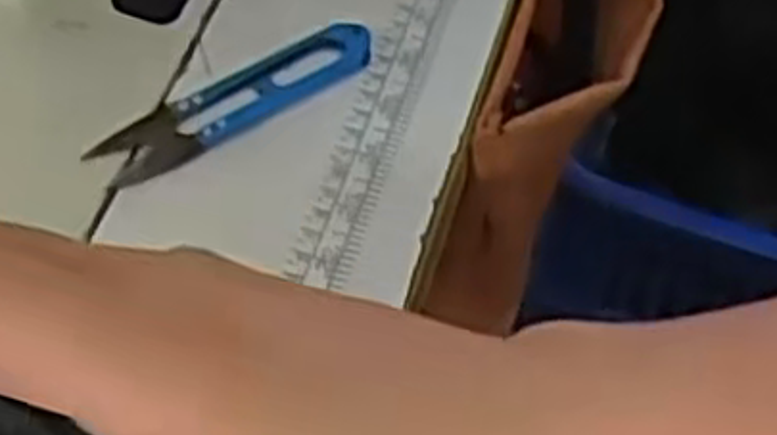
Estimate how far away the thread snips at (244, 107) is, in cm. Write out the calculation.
Opposite edges: (86, 160), (358, 24)
Actual size ≈ 11.2 cm
Size in the image = √((358 - 86)² + (160 - 24)²) = 304 px
Focal length ≈ 1300 px
Distance from the camera = focal length · actual size / size in the image = 1300 · 11.2 / 304 = 47.9 cm
